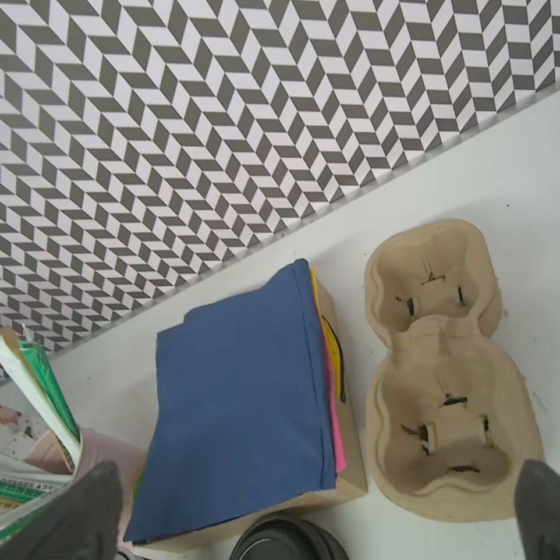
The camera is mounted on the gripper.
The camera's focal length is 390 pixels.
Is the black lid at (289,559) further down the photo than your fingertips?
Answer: Yes
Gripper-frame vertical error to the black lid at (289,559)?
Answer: 214 millimetres down
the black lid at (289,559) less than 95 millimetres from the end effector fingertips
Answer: No
